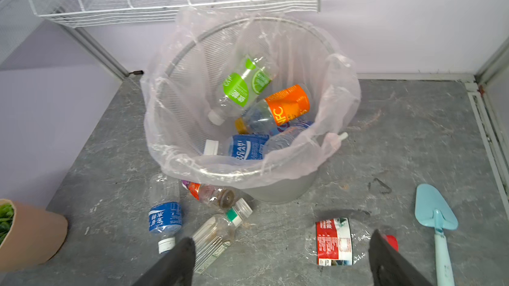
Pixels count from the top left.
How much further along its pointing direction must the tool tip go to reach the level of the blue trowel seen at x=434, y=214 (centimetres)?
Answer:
Estimated 22 centimetres.
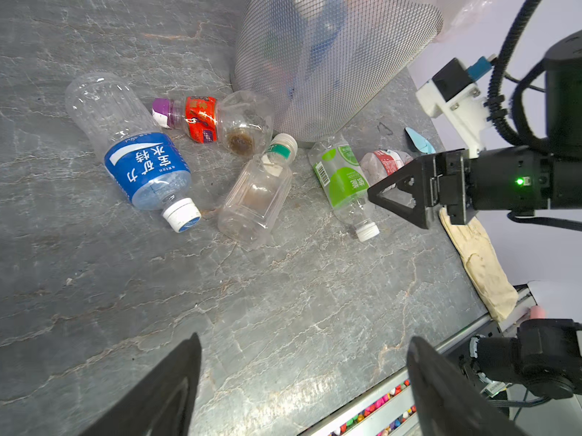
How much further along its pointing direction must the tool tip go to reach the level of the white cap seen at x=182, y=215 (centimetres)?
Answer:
Estimated 16 centimetres.
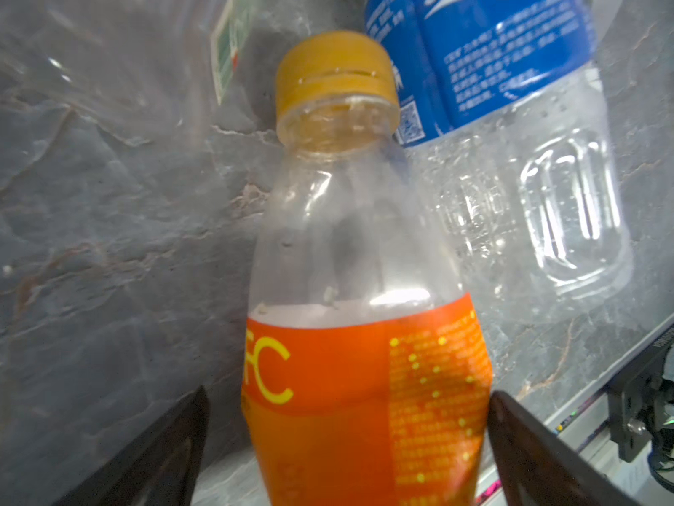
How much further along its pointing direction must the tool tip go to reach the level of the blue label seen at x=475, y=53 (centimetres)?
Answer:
Estimated 4 centimetres.
